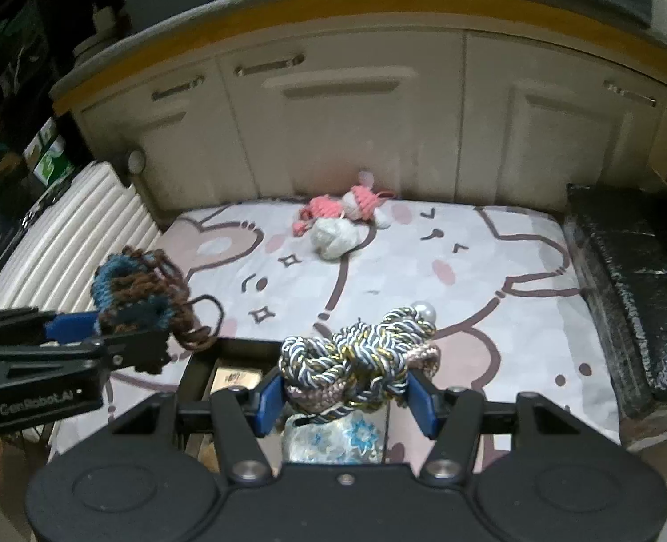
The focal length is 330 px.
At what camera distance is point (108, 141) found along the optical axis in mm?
522

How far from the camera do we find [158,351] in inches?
6.53

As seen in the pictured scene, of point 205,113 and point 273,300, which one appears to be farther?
point 205,113

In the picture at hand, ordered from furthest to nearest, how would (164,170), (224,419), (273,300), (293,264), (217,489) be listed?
1. (164,170)
2. (293,264)
3. (273,300)
4. (224,419)
5. (217,489)

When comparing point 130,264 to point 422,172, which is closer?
point 130,264

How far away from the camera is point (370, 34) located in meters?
0.345

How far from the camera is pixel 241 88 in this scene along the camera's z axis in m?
0.435

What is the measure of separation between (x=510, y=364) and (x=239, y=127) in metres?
0.514

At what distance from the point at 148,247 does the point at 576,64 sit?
2.571 feet

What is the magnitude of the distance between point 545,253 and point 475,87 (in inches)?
10.26

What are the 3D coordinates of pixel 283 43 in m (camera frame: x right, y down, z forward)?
(-0.072, -0.311, 0.370)

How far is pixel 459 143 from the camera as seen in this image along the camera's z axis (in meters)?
0.444

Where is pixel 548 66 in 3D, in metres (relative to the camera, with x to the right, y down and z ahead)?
(0.280, -0.282, 0.308)

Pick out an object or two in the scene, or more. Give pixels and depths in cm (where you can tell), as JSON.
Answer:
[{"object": "cartoon-print mat", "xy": [476, 296], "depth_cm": 38.9}, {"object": "black box", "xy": [200, 367], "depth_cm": 31.2}, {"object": "floral pouch", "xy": [338, 438], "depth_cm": 25.4}, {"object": "black wrapped block", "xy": [636, 296]}]

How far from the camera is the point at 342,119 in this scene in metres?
0.454

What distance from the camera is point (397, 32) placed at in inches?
13.21

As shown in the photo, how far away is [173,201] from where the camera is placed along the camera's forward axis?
24.76 inches

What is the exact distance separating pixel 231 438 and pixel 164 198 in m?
0.680
